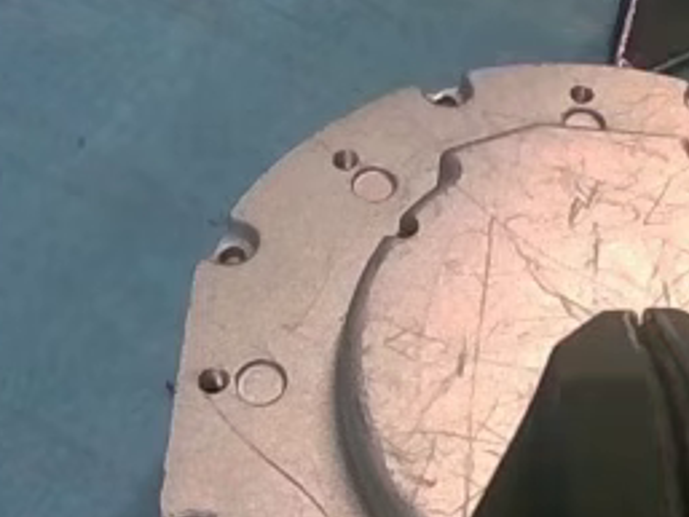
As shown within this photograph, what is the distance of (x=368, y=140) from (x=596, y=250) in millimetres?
33

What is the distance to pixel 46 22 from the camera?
187 millimetres

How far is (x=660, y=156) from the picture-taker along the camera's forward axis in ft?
0.415

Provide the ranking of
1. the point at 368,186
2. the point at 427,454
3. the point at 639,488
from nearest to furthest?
the point at 639,488 → the point at 427,454 → the point at 368,186

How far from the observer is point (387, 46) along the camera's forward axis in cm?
18.8

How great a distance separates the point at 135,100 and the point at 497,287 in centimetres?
8.6

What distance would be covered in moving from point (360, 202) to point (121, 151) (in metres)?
0.058

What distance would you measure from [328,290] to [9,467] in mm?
51

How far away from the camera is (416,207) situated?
0.405 feet

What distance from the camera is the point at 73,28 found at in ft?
0.614

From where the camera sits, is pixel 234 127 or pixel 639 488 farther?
pixel 234 127

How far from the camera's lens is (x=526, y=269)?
117 millimetres

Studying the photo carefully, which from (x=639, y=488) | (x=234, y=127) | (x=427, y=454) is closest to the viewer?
(x=639, y=488)

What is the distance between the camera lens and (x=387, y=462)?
10.5 cm

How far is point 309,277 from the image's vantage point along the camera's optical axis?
0.123 meters

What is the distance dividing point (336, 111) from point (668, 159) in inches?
2.68

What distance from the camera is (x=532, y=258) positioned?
0.386 ft

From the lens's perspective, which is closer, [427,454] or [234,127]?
[427,454]

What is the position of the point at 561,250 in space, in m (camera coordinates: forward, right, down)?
(0.118, 0.025, -0.001)

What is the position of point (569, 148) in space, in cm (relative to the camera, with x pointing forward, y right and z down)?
(12.7, 2.8, -1.4)

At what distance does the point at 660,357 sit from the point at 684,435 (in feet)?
0.041

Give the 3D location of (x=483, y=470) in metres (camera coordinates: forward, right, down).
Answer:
(0.103, 0.014, 0.021)
